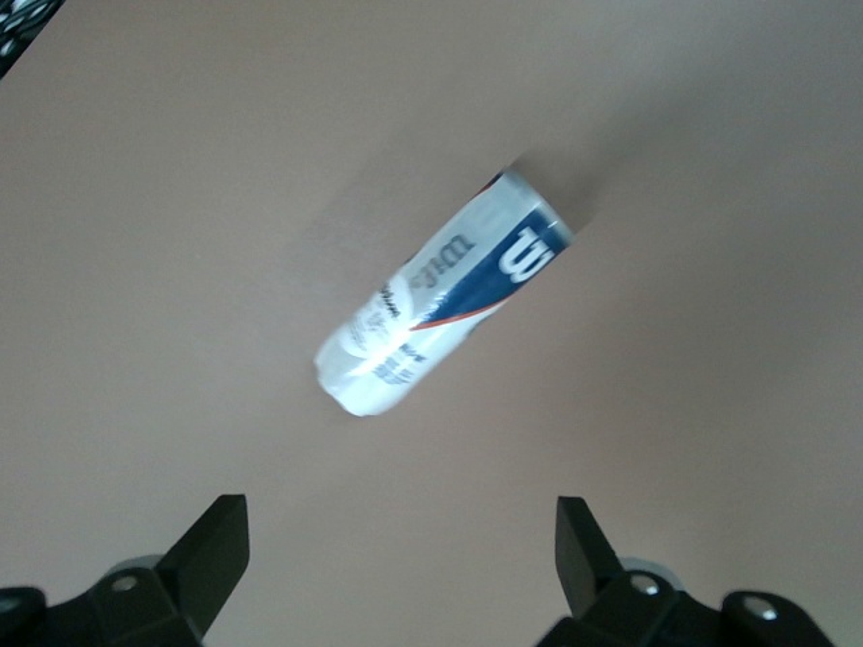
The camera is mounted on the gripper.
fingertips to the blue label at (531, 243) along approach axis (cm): 19.9
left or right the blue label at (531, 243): right
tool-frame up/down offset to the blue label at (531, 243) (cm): up by 10.3
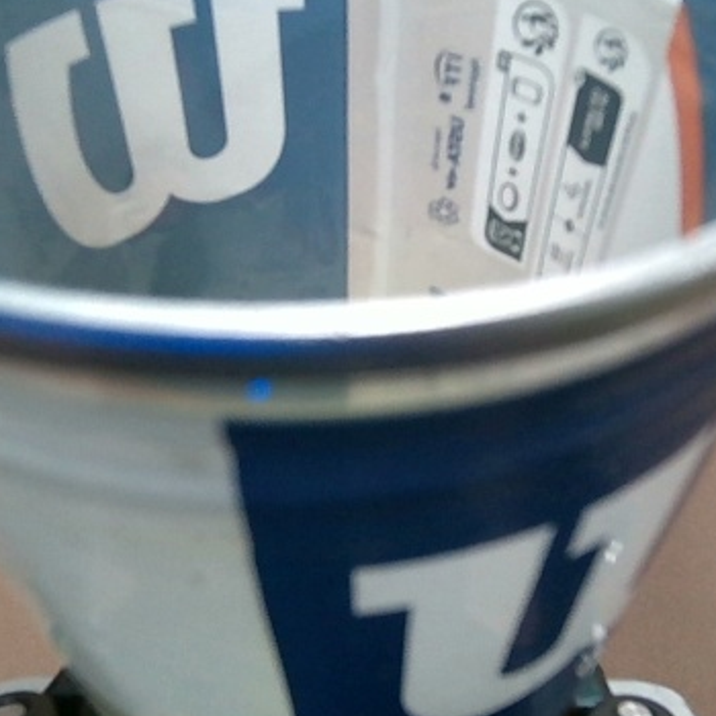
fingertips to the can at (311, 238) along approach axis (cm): 1.6
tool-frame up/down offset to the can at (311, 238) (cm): up by 8.6
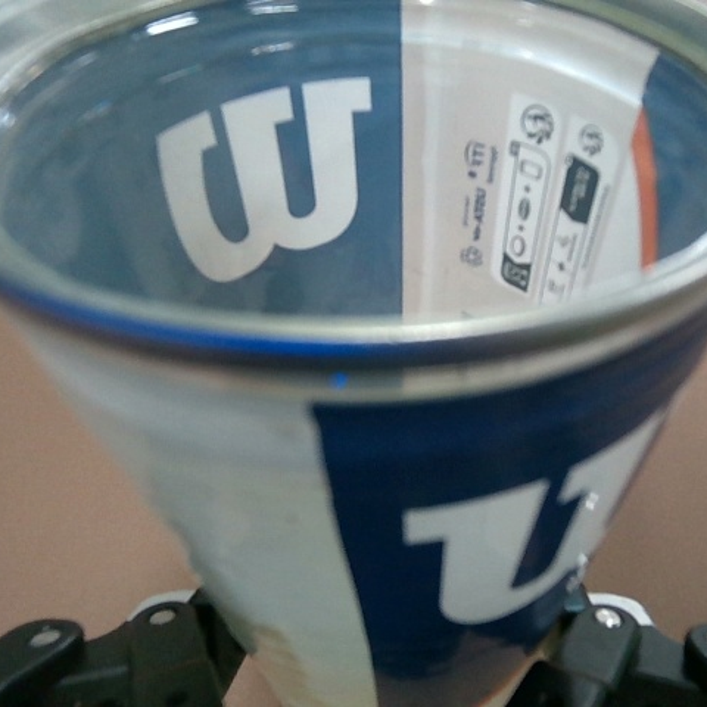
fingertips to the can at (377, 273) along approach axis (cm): 1.7
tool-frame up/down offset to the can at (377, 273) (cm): up by 8.7
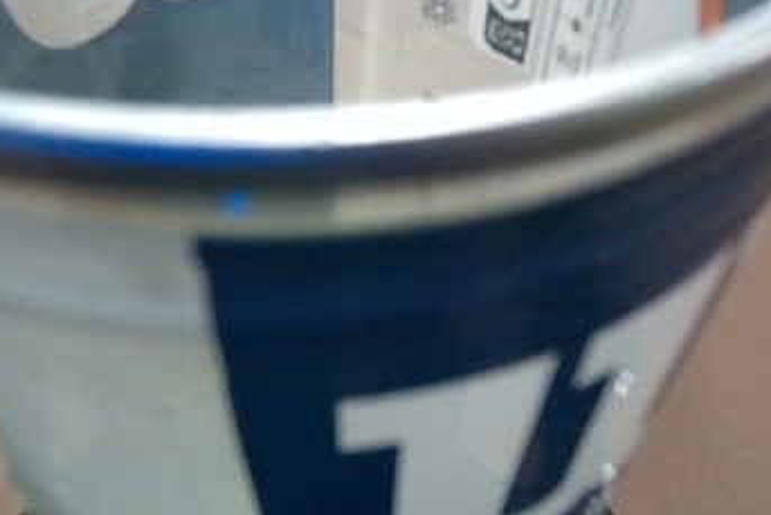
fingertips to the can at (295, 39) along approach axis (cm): 1.4
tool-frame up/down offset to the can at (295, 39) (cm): up by 8.6
